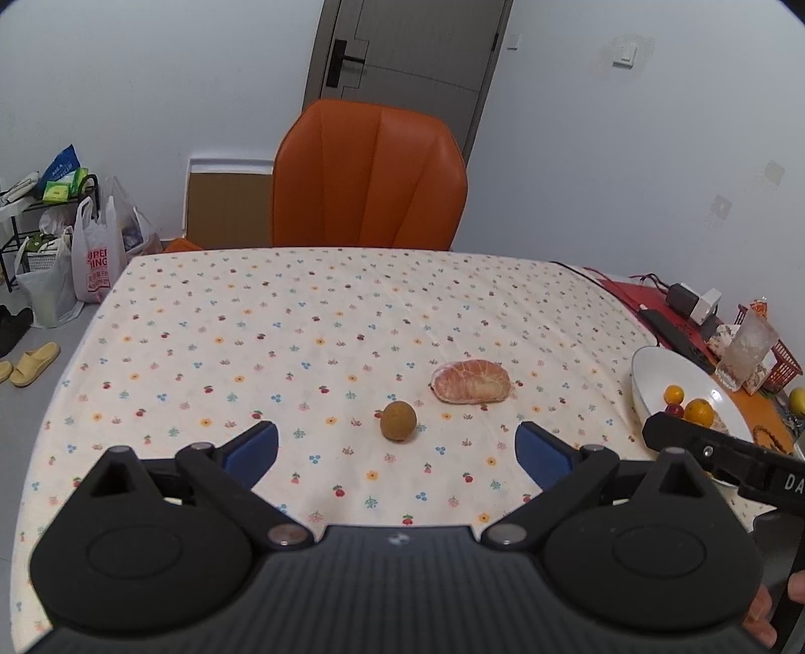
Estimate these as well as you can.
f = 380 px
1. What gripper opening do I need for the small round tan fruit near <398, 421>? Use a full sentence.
Edge to edge, the small round tan fruit near <398, 421> spans 1.1 inches.
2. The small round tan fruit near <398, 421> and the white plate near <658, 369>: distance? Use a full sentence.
distance from the small round tan fruit near <398, 421> to the white plate near <658, 369> is roughly 13.2 inches
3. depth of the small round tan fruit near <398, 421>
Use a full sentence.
From the lens, the small round tan fruit near <398, 421> is about 9.8 inches away.
